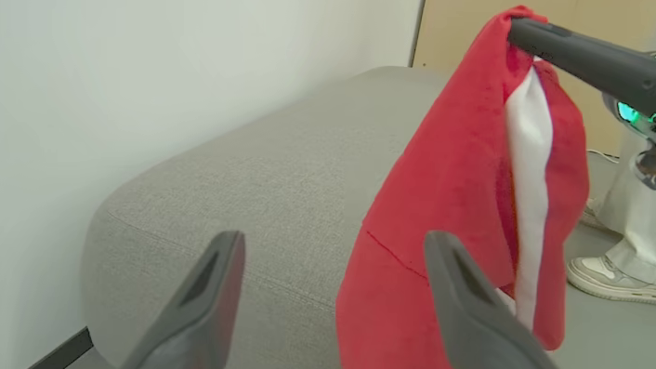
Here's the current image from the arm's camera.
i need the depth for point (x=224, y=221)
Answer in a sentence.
Measured from the camera, point (x=224, y=221) is 511 mm away.
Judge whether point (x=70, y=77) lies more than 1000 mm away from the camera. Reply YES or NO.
NO
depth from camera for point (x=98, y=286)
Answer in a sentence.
As far as I can tell, point (x=98, y=286) is 541 mm from the camera.
